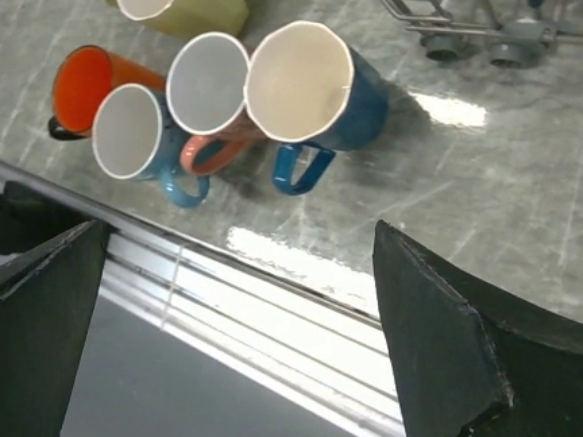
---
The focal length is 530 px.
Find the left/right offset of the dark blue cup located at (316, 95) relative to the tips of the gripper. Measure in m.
Right by 0.049 metres

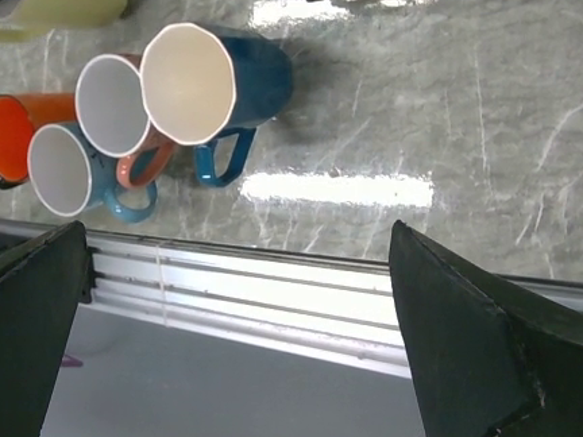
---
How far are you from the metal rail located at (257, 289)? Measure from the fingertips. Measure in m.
0.368 metres

